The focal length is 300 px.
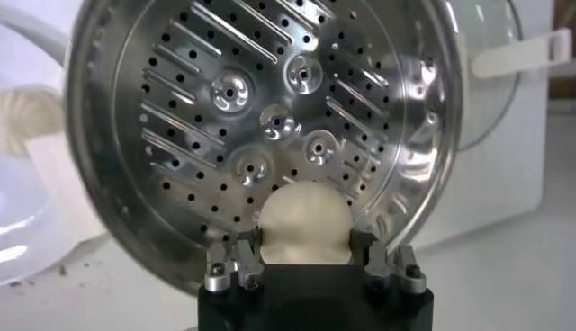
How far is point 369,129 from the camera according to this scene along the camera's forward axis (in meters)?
0.315

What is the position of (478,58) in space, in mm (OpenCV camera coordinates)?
(274, -158, 427)

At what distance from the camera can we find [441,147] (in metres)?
0.270

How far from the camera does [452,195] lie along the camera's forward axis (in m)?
0.560

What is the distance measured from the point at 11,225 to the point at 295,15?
0.420 metres

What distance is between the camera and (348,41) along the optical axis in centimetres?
28.8

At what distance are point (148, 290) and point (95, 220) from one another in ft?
0.878

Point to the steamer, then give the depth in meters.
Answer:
(261, 108), 0.274 meters

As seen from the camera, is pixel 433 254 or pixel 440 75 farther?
pixel 433 254

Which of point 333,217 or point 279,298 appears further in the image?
point 333,217

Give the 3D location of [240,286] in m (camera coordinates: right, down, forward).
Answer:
(-0.025, 0.060, 0.146)

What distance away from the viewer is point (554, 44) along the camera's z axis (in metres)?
0.427

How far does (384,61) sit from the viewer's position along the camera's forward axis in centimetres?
30.2

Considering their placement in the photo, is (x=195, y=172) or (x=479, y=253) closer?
(x=195, y=172)

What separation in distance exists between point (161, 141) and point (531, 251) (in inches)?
24.80

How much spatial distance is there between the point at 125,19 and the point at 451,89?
26.3cm

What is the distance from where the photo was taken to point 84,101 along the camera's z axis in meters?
0.184

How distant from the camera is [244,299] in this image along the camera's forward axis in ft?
0.451
